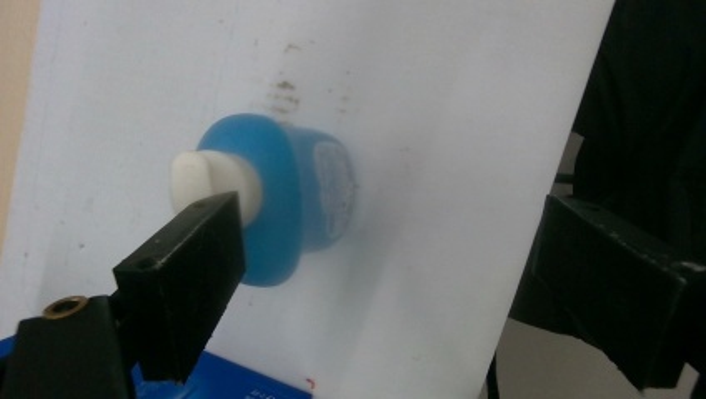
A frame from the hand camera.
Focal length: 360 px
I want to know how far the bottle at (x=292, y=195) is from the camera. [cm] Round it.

16

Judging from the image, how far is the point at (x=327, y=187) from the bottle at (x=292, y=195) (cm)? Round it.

7

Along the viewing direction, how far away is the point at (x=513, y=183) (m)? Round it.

0.30

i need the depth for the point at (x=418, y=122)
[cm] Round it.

30

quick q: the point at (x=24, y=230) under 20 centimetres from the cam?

nope

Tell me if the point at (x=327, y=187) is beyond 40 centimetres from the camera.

nope

